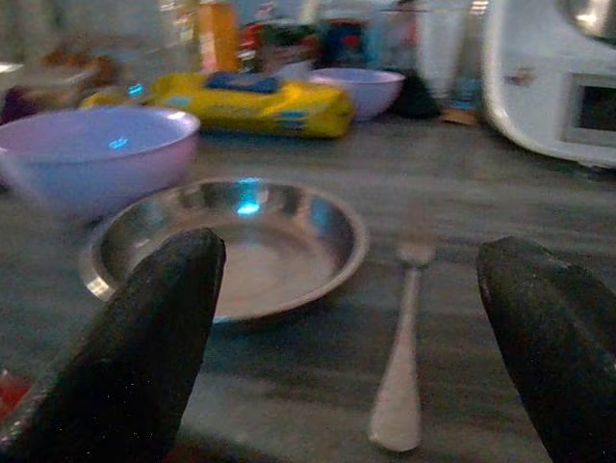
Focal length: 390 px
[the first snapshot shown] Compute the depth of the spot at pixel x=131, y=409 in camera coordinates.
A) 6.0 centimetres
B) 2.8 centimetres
A)

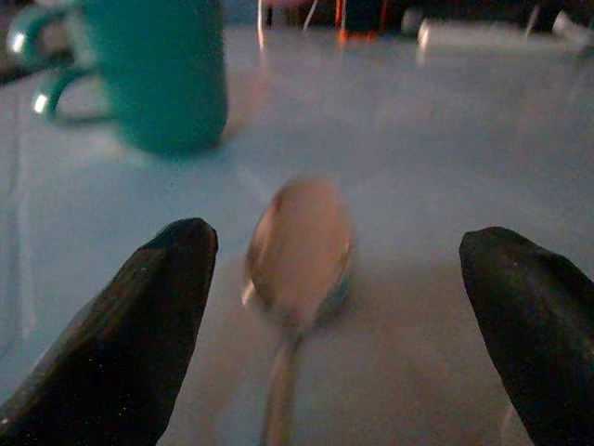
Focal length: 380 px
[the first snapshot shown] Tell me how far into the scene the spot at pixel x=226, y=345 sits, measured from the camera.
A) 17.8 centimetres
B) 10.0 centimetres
A)

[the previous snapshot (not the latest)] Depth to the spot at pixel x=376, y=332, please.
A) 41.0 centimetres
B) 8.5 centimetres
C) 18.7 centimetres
C)

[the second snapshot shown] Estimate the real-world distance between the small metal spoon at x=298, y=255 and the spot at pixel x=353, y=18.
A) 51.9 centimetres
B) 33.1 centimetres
A)

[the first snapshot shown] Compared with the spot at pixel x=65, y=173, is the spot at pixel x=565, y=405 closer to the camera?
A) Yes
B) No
A)

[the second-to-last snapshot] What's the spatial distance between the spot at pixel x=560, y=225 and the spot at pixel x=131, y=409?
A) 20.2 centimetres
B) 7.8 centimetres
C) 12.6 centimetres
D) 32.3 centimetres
D)

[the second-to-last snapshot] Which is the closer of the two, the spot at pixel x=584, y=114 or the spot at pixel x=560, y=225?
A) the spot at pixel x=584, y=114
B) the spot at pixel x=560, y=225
B)

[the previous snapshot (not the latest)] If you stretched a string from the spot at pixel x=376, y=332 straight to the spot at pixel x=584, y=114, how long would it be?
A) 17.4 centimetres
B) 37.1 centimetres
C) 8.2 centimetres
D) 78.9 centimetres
B)

